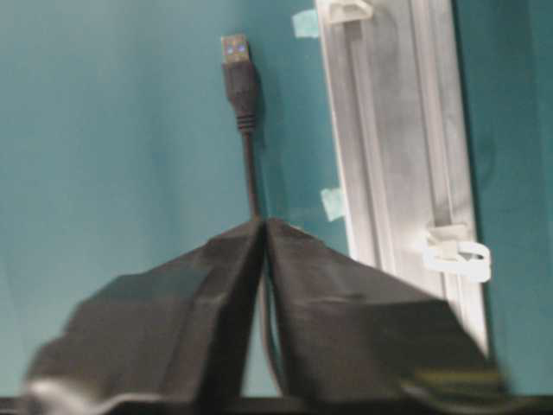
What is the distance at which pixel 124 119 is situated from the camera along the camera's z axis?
0.974 feet

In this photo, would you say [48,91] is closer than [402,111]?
No

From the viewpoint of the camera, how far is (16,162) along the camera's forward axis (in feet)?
1.00

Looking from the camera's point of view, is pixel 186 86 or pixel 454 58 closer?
pixel 454 58

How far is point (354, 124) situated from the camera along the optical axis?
262 mm

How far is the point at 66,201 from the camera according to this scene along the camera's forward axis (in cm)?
30.7

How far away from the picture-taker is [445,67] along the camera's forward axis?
0.26 metres

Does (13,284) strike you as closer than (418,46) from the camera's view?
No

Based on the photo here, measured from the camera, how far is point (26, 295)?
319 millimetres

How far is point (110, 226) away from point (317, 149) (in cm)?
12.0

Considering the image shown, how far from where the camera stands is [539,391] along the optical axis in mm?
303

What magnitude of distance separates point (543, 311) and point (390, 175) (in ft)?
0.38

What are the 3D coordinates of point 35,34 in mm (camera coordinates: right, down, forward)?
(-124, -95, 293)

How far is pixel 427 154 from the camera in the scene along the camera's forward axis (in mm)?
262

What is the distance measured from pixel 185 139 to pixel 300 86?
2.60 inches

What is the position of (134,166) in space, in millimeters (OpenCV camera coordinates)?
(-74, -27, 301)

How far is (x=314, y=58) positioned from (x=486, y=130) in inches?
3.71

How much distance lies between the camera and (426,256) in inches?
10.61

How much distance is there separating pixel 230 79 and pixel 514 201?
0.519ft

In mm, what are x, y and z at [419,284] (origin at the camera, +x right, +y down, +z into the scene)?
(72, 34, 274)

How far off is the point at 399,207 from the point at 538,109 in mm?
89
